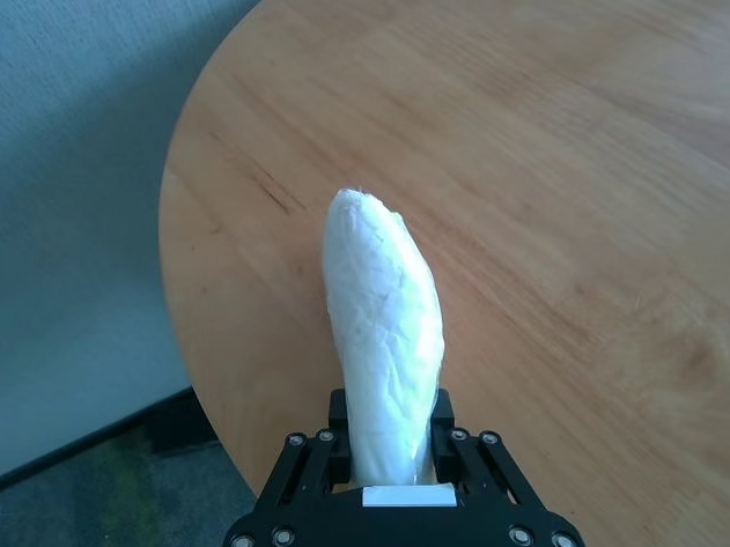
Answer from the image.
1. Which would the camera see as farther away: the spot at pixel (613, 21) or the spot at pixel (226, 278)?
The spot at pixel (613, 21).
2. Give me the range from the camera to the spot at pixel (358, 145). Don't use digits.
Twenty-seven centimetres.
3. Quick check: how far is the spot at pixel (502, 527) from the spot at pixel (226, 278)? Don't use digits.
Eighteen centimetres.
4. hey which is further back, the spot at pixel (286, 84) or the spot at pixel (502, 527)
The spot at pixel (286, 84).
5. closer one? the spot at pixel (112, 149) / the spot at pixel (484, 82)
The spot at pixel (484, 82).
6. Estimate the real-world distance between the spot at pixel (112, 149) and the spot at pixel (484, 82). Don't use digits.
Thirty-seven centimetres.
